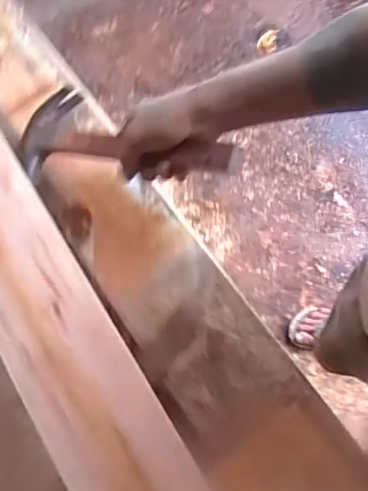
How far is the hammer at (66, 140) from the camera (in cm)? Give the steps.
Opposite edges: (19, 156), (236, 147)
True size parallel to the image plane: about 23.5 cm
Size in pixels = sqrt((236 - 19)^2 + (156 - 147)^2) = 217 px
Focal length: about 500 px
Depth = focal length * true size / size in pixels = 500 * 23.5 / 217 = 54.1 cm
